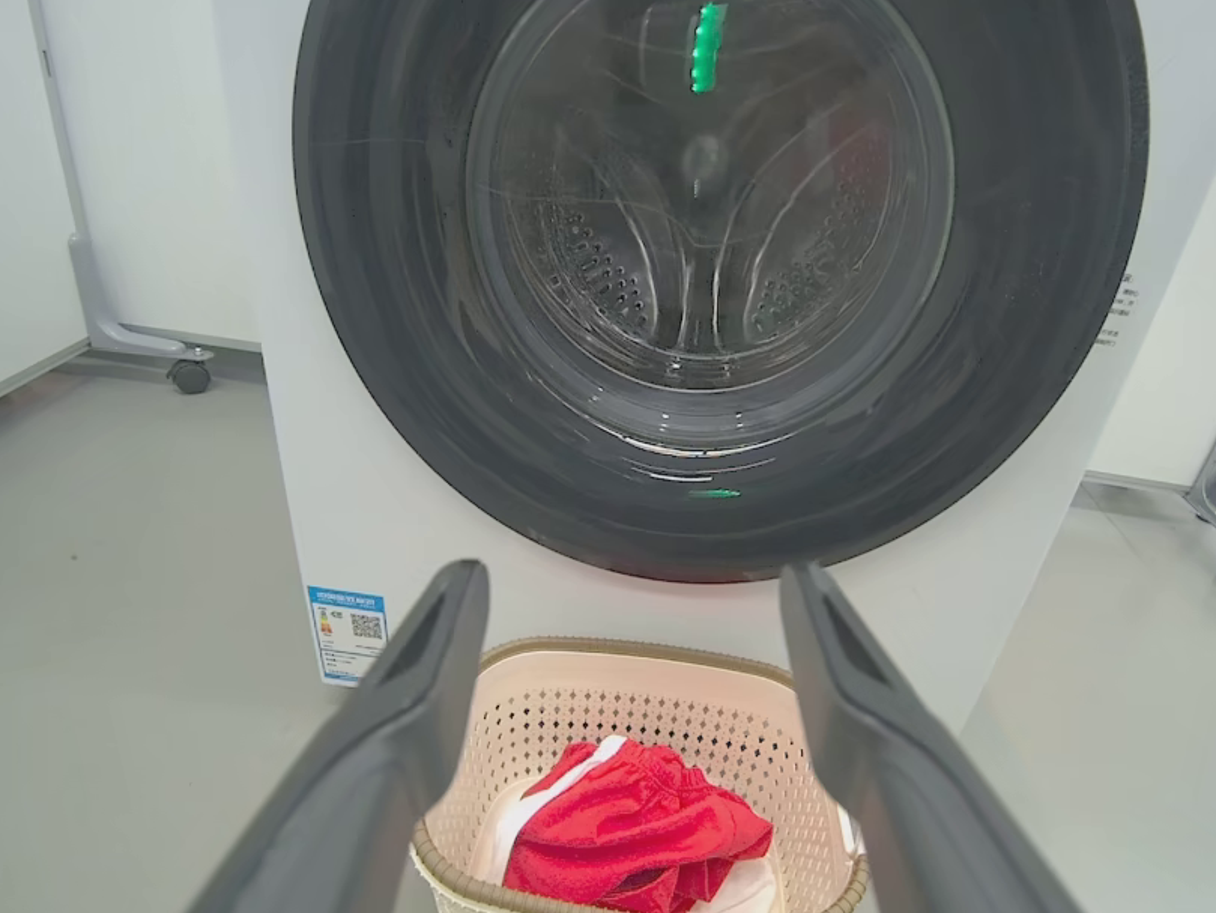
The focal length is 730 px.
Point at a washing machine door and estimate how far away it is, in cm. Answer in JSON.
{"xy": [1037, 236], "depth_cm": 39.0}
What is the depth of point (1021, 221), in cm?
39.0
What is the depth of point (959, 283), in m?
0.41
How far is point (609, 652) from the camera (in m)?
0.57
